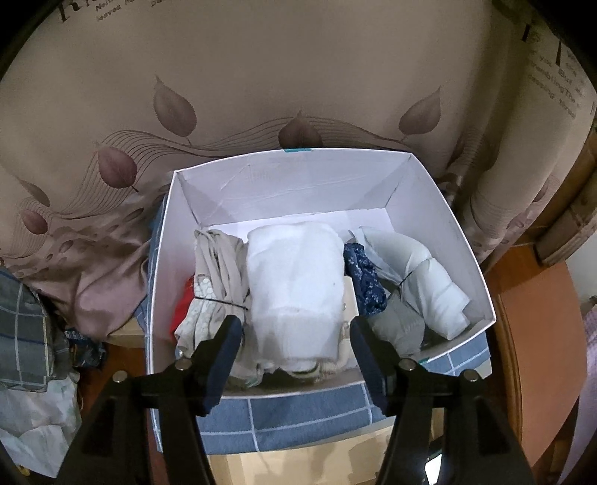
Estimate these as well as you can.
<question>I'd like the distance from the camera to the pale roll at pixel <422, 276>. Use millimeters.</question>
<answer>roughly 208 millimeters</answer>
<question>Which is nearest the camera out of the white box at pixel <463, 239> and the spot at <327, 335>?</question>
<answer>the spot at <327, 335></answer>
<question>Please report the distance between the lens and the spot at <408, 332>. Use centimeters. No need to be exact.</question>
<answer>roughly 19 centimeters</answer>
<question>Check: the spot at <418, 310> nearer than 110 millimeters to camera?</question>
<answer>no</answer>
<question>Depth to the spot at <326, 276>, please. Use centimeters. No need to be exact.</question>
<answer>roughly 14 centimeters</answer>
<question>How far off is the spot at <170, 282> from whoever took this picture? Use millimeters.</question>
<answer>roughly 180 millimeters</answer>
